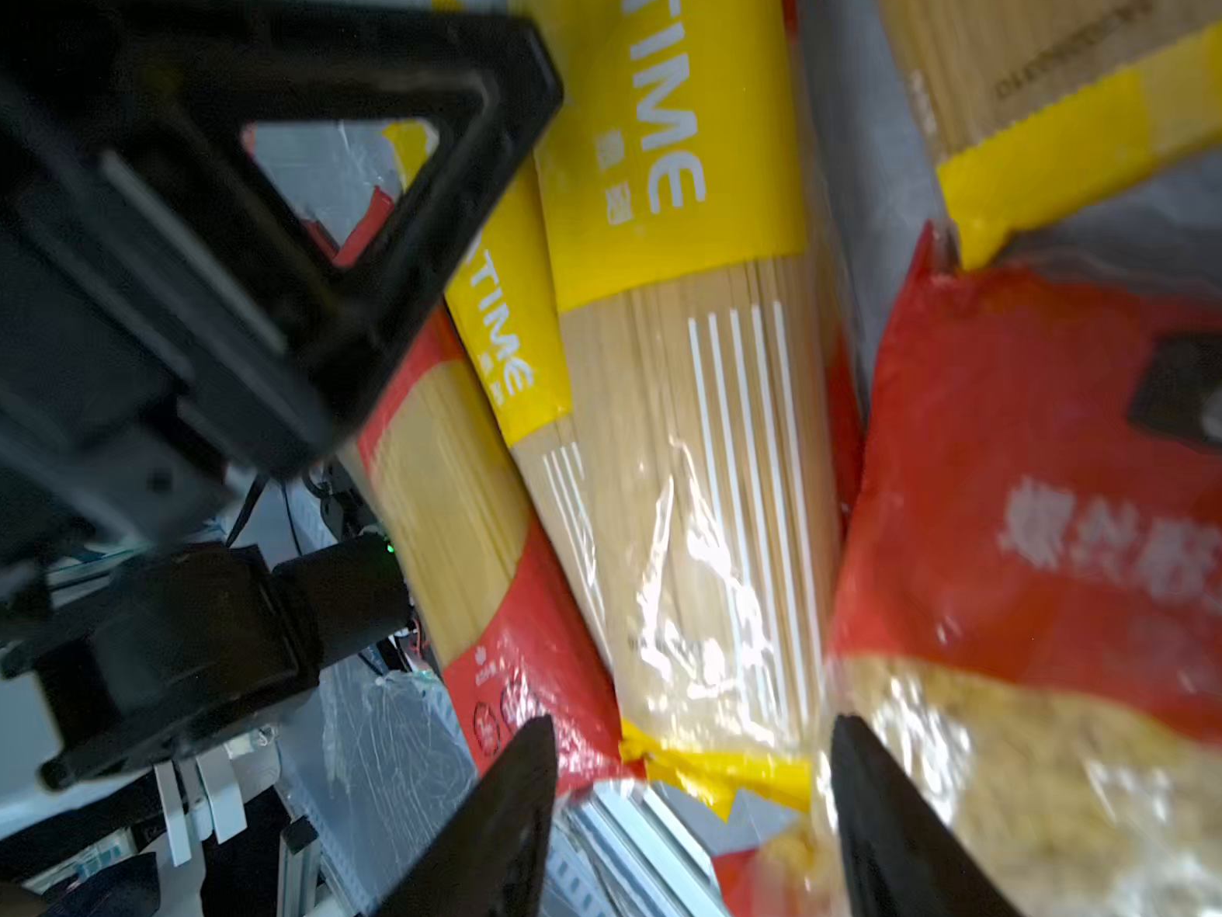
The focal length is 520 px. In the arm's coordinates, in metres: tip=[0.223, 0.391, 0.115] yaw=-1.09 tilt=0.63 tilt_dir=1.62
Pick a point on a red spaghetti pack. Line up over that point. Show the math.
Red spaghetti pack: at (1118, 623)
Spot straight below the gripper: (796, 612)
Error right in the picture ≈ 0.063 m
Error up in the picture ≈ 0.021 m (measured in the arm's xy plane; from this camera angle, the point appears below the landing spot)
Picture right, in the arm's axes = (cos(yaw), sin(yaw)) = (cos(-1.09), sin(-1.09)) = (0.462, -0.887)
Picture up, in the arm's axes = (-sin(yaw), cos(yaw)) = (0.887, 0.462)
Move = error right * picture right + error up * picture up = 0.063 * (0.462, -0.887) + 0.021 * (0.887, 0.462) = (0.048, -0.046) m
Target = tip + move = (0.223, 0.391) + (0.048, -0.046) = (0.271, 0.345) m
Length of the move = sqrt(0.048^2 + (-0.046)^2) = 0.066 m
Lined up before the move (within 0.02 m)? 0.066 >= 0.02, so no
